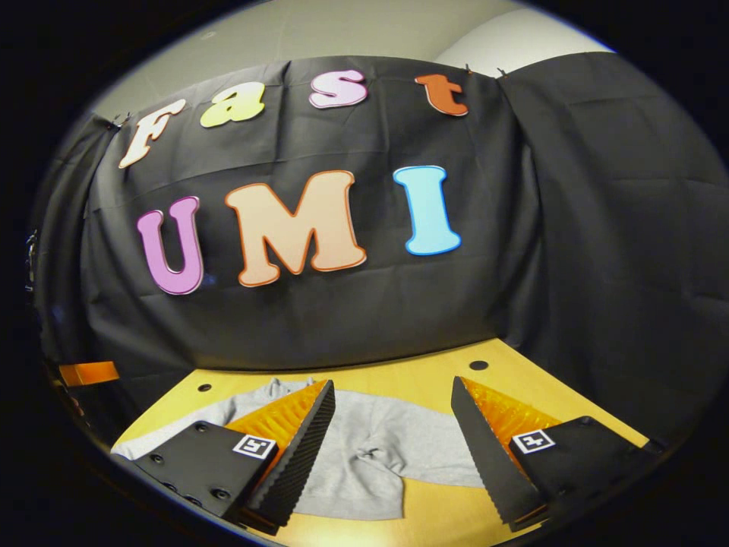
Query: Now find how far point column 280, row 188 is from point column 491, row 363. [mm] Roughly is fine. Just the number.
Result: 805
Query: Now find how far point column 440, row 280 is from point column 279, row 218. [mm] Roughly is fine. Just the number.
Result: 498
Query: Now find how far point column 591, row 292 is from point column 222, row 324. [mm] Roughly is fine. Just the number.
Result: 1209
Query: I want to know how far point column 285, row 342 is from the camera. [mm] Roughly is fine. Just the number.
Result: 669
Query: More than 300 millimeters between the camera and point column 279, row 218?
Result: Yes
